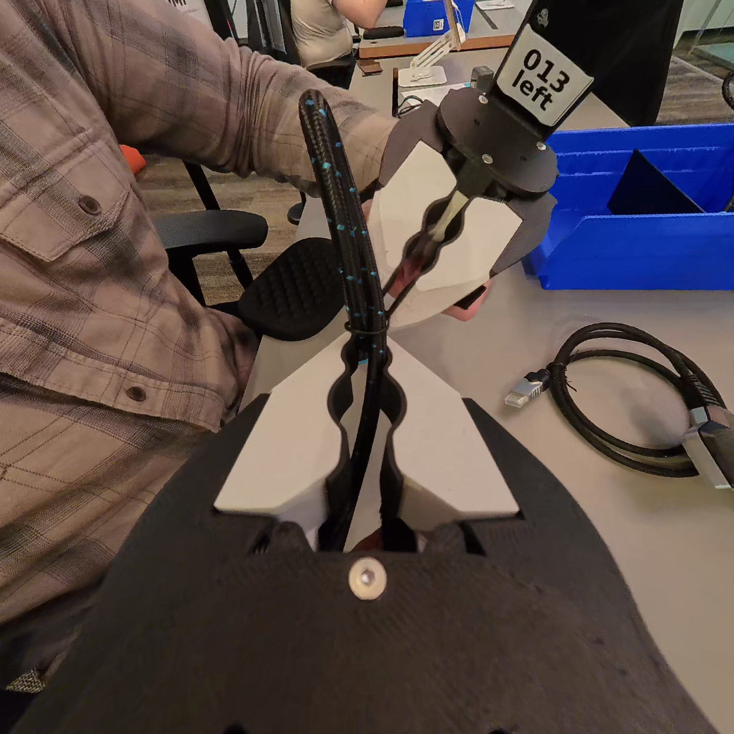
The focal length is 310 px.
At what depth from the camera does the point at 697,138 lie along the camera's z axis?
0.403 m

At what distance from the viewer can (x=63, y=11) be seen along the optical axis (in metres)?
0.218

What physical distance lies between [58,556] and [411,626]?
0.286 m

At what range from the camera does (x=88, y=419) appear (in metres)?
0.204

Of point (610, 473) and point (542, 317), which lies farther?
point (542, 317)

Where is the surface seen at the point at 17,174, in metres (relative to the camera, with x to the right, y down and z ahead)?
(-0.213, -0.117, 0.188)

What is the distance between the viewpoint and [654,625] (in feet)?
0.664

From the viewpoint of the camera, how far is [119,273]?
0.249m

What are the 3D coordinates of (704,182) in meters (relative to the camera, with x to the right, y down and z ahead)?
(0.477, -0.260, 0.435)

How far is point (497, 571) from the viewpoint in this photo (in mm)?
51

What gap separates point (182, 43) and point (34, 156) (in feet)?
0.544

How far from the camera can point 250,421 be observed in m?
0.085

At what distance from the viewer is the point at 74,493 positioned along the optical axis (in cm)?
20.0

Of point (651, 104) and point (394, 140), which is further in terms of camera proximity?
point (651, 104)

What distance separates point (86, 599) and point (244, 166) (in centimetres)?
43.3

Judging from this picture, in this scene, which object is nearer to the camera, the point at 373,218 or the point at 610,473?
the point at 373,218

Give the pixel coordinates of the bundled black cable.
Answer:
(341,206)

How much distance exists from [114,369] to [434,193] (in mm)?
242
